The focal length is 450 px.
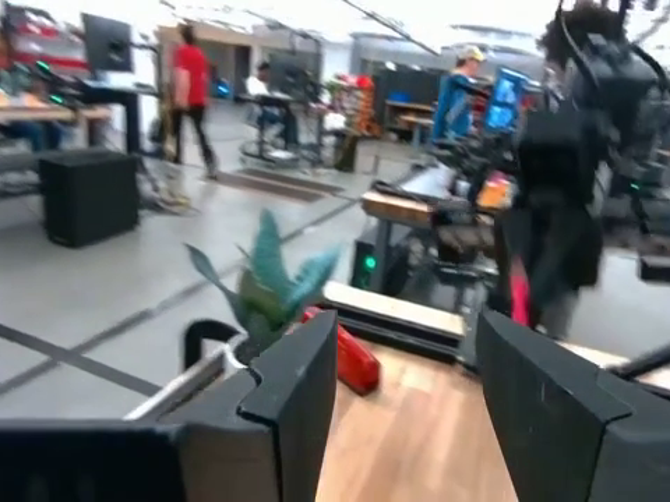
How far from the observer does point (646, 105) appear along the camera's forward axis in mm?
303

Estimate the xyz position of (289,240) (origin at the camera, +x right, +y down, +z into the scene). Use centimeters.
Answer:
(-35.5, -8.3, 369.0)

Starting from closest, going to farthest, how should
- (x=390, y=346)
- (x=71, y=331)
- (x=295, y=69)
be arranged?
(x=390, y=346)
(x=71, y=331)
(x=295, y=69)

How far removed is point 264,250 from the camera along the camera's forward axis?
0.603m

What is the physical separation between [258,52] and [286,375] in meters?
6.058

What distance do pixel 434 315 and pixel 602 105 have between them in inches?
23.29

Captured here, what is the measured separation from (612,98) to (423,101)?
517.8 cm

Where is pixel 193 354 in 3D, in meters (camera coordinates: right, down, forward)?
(-0.213, 0.158, 0.703)

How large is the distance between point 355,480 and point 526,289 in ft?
1.020

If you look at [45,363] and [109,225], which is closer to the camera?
[45,363]

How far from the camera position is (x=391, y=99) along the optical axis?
5.262 m

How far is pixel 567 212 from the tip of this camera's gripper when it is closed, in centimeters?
25.5

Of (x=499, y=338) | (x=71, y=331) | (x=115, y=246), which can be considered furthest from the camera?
(x=115, y=246)

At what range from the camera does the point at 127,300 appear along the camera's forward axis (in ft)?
8.651

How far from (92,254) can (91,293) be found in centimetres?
62.2

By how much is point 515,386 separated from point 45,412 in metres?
2.095

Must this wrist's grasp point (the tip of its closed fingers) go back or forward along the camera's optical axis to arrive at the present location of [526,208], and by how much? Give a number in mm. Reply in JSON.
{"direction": "forward", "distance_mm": 222}

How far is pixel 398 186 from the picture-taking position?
6.678 ft

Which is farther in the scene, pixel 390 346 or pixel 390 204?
pixel 390 204

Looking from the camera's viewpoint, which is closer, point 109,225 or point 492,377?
point 492,377

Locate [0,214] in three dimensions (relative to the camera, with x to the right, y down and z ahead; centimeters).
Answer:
(-256.7, -28.4, 369.5)

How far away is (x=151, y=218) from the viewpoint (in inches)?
157.53

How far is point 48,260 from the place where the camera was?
119.00 inches

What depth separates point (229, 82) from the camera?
5.734 metres

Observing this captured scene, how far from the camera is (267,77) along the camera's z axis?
562.7 centimetres

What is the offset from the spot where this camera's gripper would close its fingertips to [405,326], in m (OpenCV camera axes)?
(0.107, 0.116, 0.692)

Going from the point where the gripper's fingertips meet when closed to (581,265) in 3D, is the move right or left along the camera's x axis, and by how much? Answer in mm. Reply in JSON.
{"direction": "right", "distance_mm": 156}
